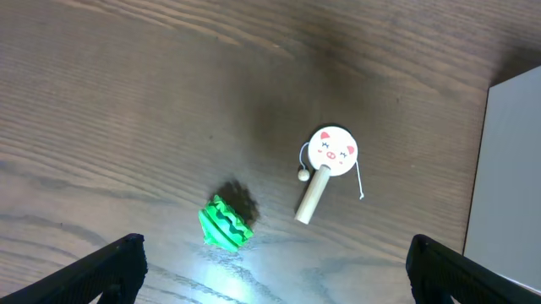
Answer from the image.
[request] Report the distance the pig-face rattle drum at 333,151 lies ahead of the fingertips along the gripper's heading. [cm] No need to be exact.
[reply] 18
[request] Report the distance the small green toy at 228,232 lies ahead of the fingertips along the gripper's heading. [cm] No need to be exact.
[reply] 11
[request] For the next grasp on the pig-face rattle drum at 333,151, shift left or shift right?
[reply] right
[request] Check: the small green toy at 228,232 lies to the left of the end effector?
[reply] Yes
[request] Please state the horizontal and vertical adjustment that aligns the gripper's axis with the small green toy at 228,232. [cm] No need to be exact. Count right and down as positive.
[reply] [-4, 9]
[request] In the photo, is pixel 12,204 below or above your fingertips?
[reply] Above
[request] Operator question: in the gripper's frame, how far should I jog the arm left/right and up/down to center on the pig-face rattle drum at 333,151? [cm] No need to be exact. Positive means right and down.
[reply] [6, 5]
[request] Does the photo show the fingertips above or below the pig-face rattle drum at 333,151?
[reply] Below
